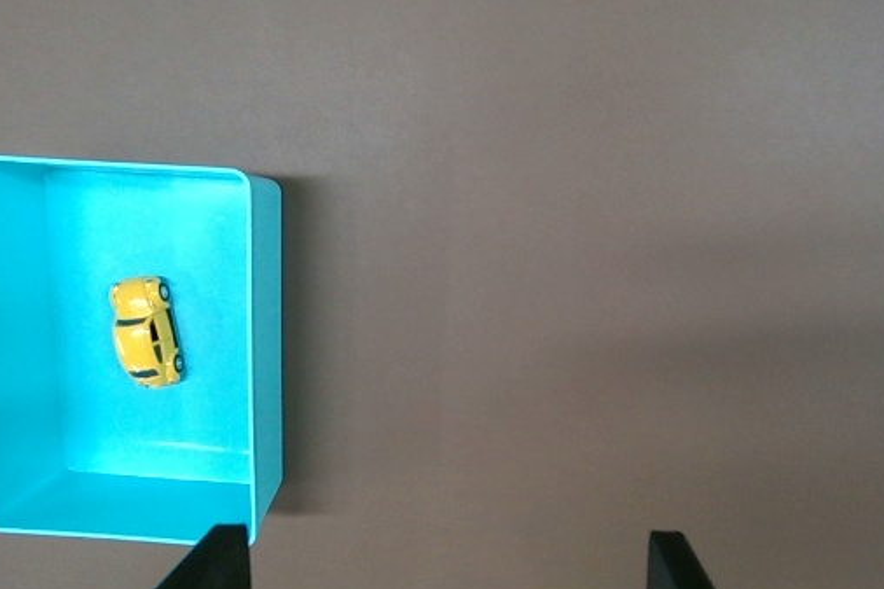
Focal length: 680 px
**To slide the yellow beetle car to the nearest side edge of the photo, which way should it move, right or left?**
Left

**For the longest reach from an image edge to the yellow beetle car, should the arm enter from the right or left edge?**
Right

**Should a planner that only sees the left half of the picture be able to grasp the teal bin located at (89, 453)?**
Yes

